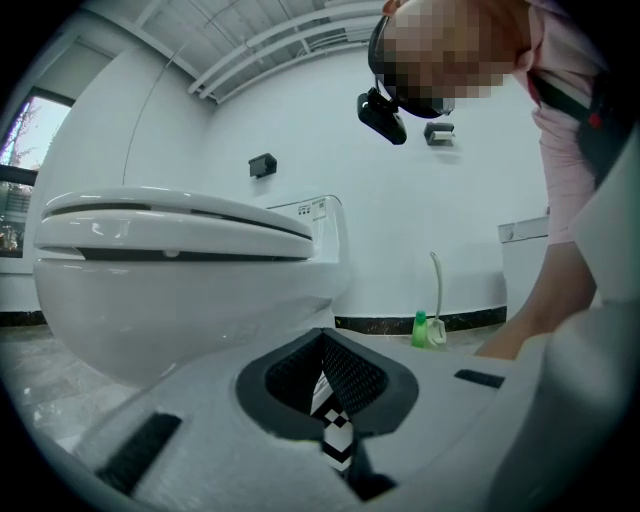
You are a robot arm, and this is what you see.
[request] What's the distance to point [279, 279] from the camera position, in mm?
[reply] About 177 mm.
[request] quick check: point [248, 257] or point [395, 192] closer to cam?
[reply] Point [248, 257].
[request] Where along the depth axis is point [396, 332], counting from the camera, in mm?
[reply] About 677 mm.
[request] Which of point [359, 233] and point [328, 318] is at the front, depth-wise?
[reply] Point [328, 318].
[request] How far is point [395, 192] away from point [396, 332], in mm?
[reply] About 727 mm.
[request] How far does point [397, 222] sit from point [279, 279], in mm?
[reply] About 712 mm.
